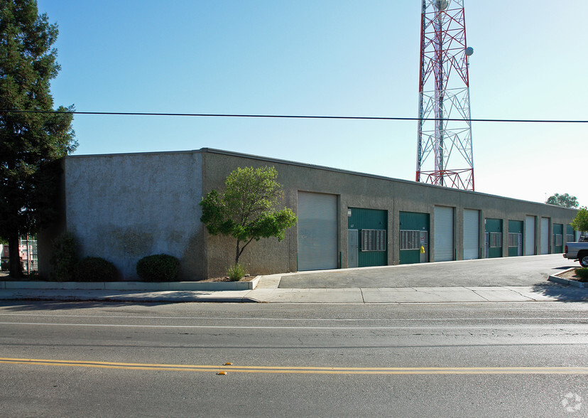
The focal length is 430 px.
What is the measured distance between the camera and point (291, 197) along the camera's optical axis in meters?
20.9

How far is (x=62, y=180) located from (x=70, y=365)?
14.7 metres

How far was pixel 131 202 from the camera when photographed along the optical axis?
17.8 meters

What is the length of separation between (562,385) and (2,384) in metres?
7.23

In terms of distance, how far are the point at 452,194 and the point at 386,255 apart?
9352 millimetres

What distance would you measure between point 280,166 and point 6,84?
471 inches

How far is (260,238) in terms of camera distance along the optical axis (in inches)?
751

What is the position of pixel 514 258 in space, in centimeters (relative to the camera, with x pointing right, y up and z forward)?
(1831, -410, 3534)

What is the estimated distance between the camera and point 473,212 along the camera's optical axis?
3472cm

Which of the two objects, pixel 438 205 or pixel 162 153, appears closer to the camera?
pixel 162 153

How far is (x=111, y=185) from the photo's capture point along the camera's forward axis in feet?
59.1

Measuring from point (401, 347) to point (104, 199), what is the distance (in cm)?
1477

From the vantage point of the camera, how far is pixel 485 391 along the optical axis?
17.2 ft

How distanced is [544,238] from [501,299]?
125 feet

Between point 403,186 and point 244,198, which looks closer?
point 244,198

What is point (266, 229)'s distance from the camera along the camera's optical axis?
1650cm

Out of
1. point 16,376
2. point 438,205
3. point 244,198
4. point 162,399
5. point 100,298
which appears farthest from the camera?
point 438,205

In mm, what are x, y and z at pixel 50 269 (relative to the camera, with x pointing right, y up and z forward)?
(-11241, -2773, 19672)

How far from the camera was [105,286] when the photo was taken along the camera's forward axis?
52.7 ft

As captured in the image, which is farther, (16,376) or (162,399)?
(16,376)

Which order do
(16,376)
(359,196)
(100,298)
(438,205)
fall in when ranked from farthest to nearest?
(438,205) > (359,196) > (100,298) > (16,376)

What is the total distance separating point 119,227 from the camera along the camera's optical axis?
1781cm

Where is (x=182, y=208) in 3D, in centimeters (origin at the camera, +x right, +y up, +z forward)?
(-461, 1, 1753)
